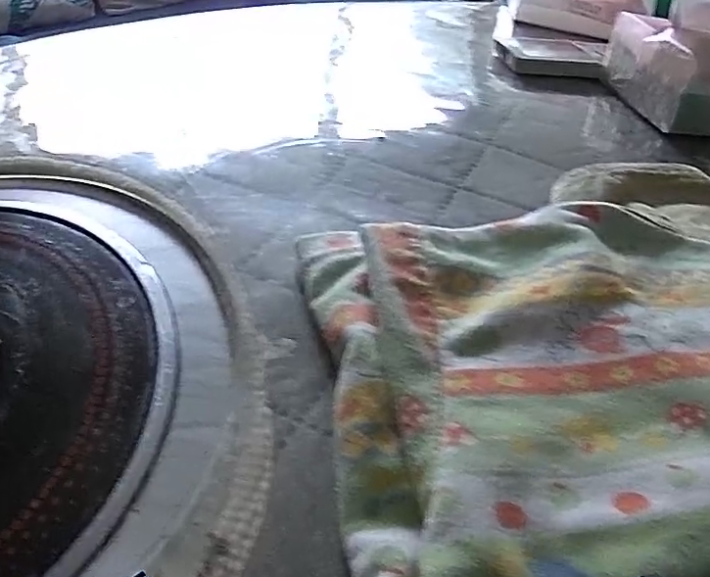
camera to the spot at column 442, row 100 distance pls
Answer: Approximately 40.9 centimetres
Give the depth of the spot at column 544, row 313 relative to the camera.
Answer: Approximately 22.5 centimetres
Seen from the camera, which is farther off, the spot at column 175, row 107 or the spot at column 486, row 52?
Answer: The spot at column 486, row 52
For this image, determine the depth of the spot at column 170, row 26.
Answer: Approximately 49.0 centimetres
